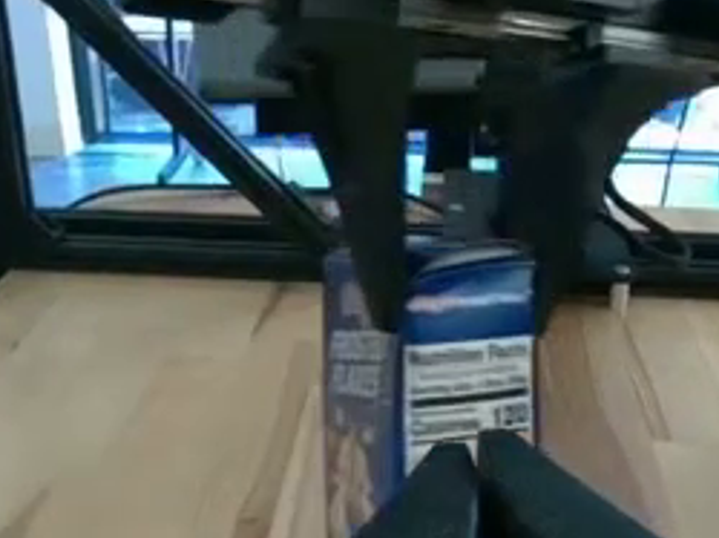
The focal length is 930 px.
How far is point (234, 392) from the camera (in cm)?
50.5
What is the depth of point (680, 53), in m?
0.242
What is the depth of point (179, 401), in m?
0.495
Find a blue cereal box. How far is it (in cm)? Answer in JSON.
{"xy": [427, 386], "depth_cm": 23.9}
